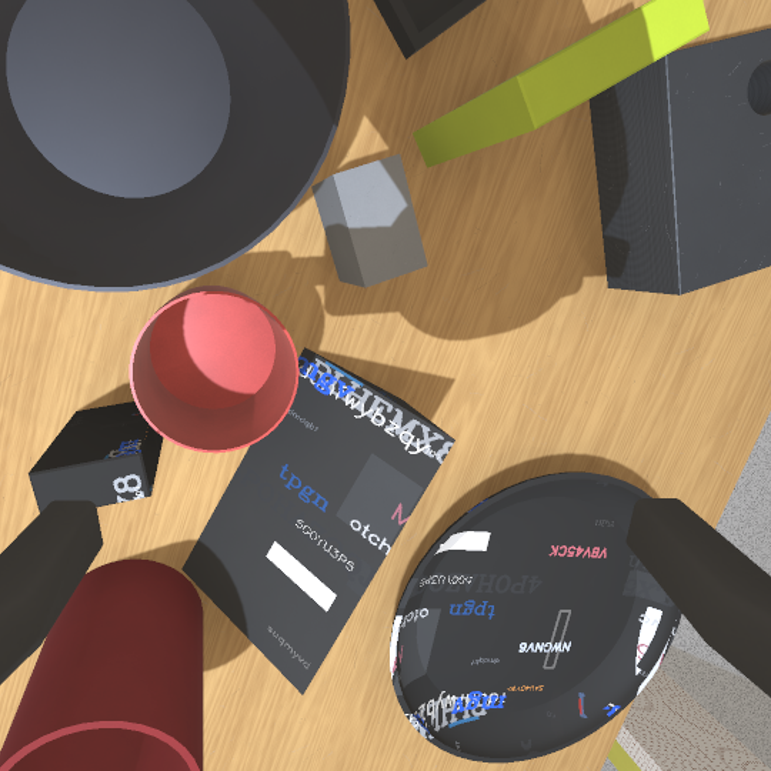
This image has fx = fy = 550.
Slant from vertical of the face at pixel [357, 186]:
90°
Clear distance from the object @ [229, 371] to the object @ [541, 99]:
10.9 centimeters
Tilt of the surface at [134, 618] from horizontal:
90°
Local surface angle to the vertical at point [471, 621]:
90°
